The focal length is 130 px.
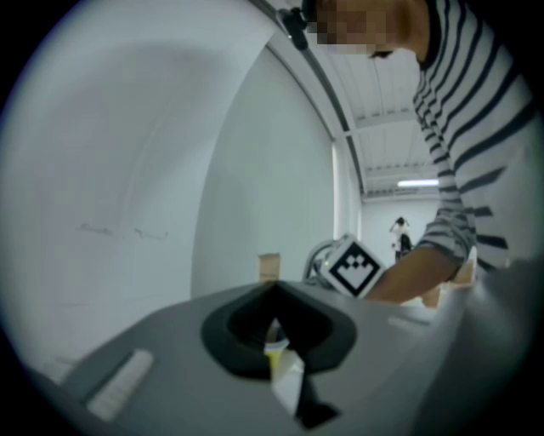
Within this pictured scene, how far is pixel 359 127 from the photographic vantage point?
1441mm

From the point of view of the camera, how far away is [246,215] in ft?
1.451

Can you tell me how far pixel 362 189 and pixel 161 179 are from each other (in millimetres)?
4583

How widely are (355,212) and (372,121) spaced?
5.352ft

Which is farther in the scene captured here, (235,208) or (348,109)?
(348,109)

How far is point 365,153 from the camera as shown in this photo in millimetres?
2158

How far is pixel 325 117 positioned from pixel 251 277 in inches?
72.02

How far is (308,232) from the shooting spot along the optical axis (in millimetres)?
857

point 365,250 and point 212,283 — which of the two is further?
point 212,283

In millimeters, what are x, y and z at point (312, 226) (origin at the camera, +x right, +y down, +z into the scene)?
(292, 62, 911)

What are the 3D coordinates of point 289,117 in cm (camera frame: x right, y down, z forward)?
(11.4, -67.5, 72.7)

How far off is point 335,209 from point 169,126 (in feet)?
5.484

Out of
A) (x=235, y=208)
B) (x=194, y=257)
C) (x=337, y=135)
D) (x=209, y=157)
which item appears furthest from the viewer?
(x=337, y=135)

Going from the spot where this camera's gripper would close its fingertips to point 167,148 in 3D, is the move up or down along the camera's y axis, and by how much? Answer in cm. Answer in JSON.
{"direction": "up", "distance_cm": 15.0}

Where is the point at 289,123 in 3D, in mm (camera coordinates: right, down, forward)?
(111, -612, 723)

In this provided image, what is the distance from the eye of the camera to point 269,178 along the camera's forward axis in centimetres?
54.6

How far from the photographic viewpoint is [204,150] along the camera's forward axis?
0.181 meters

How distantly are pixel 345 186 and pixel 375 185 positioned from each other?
116.30 inches

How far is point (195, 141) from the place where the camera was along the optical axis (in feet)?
0.551

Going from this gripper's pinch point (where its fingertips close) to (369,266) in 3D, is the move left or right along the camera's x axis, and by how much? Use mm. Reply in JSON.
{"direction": "right", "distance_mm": 110}

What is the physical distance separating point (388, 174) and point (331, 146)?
2.108 meters

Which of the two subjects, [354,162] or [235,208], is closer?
[235,208]

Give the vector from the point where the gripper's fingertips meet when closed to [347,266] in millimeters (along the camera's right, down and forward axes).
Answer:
(82, 5, 27)

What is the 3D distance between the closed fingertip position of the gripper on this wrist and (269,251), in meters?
0.429

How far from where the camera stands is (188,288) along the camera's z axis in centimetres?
15.6

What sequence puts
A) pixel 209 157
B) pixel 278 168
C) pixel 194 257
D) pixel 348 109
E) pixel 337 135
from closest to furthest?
pixel 209 157 → pixel 194 257 → pixel 278 168 → pixel 348 109 → pixel 337 135

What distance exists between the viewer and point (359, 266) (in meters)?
0.132
